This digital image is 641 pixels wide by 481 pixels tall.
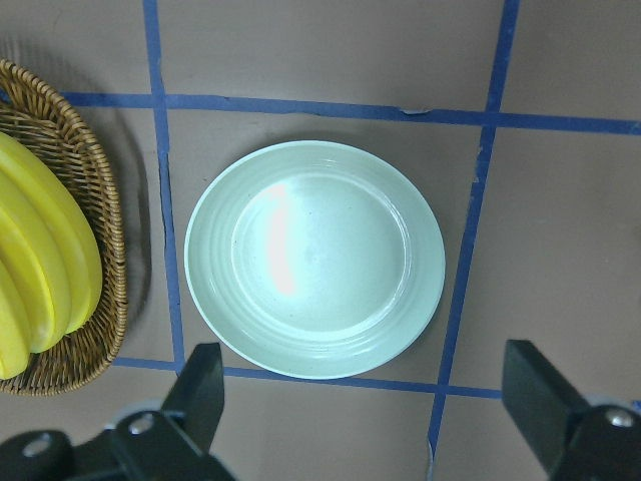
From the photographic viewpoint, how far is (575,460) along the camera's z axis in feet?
0.268

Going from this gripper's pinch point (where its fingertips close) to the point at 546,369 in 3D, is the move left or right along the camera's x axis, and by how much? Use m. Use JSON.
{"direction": "right", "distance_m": 0.046}

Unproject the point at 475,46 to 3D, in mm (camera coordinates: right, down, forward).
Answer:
(98, -128, 311)

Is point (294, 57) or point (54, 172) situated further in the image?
point (54, 172)

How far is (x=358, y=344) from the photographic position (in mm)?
388

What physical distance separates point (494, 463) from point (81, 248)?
411 mm

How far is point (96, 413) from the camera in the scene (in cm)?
45.8

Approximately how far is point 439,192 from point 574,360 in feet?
0.630

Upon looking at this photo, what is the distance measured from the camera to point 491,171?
34.2cm

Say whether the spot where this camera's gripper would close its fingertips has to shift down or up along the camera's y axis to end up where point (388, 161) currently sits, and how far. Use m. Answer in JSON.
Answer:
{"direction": "up", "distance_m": 0.096}

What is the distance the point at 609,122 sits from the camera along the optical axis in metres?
0.323

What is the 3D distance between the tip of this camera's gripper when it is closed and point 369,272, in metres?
0.213

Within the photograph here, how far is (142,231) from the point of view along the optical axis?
37.9 cm

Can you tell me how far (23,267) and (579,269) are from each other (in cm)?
40.0

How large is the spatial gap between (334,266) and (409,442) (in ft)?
0.651

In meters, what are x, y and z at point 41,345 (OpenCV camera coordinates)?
(-0.208, 0.077, 0.339)

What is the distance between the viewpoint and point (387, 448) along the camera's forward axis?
44.7cm

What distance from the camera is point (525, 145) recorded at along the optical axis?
0.333m

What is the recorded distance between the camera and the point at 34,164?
13.10 inches

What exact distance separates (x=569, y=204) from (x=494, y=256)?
65 millimetres

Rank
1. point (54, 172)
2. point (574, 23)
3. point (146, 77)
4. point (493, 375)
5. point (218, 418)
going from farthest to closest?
point (493, 375) > point (54, 172) > point (146, 77) > point (574, 23) > point (218, 418)

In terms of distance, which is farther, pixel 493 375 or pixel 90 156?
pixel 493 375

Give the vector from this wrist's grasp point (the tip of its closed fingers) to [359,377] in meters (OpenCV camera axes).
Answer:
(0.016, 0.085, 0.259)

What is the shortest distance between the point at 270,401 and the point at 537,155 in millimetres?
309

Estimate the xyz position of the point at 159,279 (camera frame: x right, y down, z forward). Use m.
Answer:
(-0.142, 0.034, 0.394)

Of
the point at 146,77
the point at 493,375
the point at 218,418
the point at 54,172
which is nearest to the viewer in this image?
the point at 218,418
